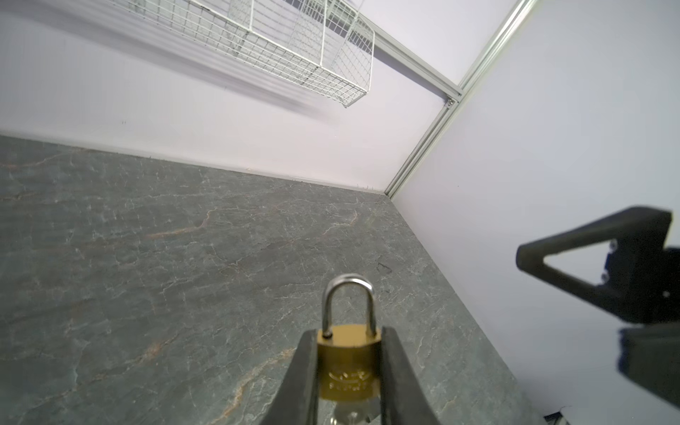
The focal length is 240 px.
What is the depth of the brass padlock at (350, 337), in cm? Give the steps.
Physical span ≈ 2.3 cm
Edge pixels: (317, 337), (380, 337)
Span in pixels = 380 − 317 = 63 px
Depth = focal length × physical span / span in pixels = 240 × 2.3 / 63 = 8.8 cm
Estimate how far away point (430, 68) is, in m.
0.630
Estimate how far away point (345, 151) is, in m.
0.742
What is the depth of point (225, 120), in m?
0.536
